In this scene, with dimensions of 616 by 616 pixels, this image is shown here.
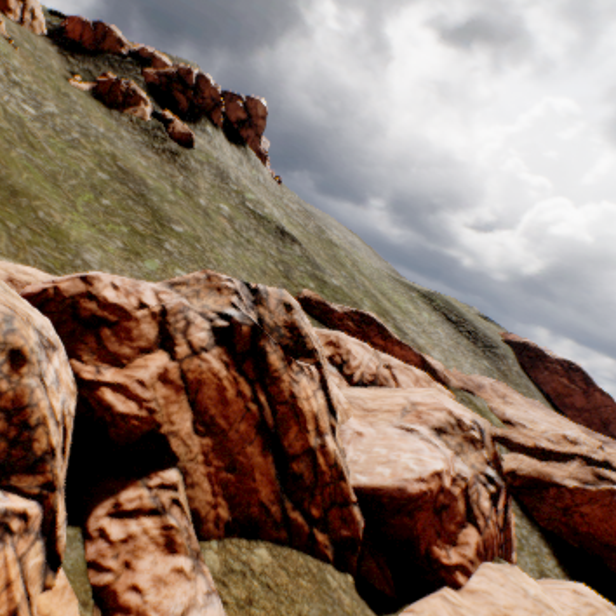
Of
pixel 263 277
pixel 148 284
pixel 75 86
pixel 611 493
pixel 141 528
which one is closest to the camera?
pixel 141 528

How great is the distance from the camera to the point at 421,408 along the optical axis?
34.4 meters

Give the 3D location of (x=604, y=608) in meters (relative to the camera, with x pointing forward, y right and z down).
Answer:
(30.79, 15.24, 15.74)

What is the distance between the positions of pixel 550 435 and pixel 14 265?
50375mm

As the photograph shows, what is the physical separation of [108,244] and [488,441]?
26.4 meters

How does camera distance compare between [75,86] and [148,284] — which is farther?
[75,86]

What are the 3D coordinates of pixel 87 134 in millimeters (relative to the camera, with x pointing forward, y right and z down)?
(47085, -19398, -15111)

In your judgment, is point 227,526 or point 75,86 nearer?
point 227,526

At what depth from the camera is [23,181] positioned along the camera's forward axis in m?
31.3

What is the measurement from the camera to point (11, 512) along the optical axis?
11.5 metres

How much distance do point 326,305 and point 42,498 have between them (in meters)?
40.0

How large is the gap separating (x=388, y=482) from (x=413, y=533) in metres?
2.45

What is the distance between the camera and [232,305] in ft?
79.4

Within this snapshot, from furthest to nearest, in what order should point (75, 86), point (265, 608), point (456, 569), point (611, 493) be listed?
point (75, 86)
point (611, 493)
point (456, 569)
point (265, 608)

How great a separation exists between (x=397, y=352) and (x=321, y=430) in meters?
28.7

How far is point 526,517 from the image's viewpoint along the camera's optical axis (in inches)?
1683

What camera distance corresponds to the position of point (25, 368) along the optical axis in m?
13.0

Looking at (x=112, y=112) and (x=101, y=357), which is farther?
(x=112, y=112)

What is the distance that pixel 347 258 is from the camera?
76217mm

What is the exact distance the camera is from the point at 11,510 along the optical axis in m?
11.6

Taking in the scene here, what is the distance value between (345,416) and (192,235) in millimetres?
20028

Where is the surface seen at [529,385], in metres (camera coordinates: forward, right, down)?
(82.80, 30.61, 11.06)

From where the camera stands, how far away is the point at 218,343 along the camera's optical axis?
22.2 meters
